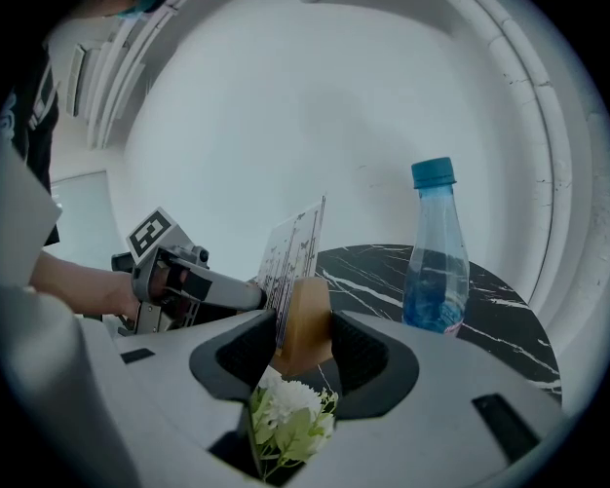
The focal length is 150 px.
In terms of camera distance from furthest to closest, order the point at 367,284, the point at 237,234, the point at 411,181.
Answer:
the point at 237,234 > the point at 411,181 > the point at 367,284

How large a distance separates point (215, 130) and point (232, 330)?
2.991 feet

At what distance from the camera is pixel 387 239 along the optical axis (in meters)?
0.512

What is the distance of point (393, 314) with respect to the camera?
222 mm

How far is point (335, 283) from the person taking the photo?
1.218 feet

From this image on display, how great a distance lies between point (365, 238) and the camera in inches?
21.30

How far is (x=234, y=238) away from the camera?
30.12 inches

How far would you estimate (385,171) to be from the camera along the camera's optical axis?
0.438 meters

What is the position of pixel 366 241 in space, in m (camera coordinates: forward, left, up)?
(0.543, -0.239, 0.011)

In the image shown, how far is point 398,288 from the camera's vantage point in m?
0.273

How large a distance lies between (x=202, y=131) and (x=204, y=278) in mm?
956

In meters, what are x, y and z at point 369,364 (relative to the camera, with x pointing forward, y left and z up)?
(0.062, -0.035, -0.065)

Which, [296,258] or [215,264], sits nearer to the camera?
[296,258]

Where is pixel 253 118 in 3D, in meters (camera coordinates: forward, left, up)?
(0.502, 0.223, 0.547)

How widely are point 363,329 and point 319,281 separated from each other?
0.147ft

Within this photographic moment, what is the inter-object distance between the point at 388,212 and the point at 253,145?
61.4 cm

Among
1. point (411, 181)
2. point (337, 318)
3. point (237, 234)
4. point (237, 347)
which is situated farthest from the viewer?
point (237, 234)

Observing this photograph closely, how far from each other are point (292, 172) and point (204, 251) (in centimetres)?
47.3

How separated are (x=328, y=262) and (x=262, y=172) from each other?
1.519 feet

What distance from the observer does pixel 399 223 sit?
1.573 ft

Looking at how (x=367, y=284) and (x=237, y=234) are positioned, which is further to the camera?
(x=237, y=234)

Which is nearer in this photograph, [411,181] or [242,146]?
[411,181]

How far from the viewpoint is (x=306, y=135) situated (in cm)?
47.7
